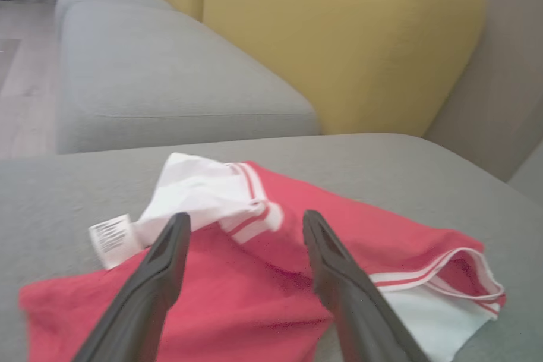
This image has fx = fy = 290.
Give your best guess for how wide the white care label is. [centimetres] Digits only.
2.8
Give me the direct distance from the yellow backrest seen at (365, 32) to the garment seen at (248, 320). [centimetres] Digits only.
68.4
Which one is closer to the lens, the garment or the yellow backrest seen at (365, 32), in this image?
garment
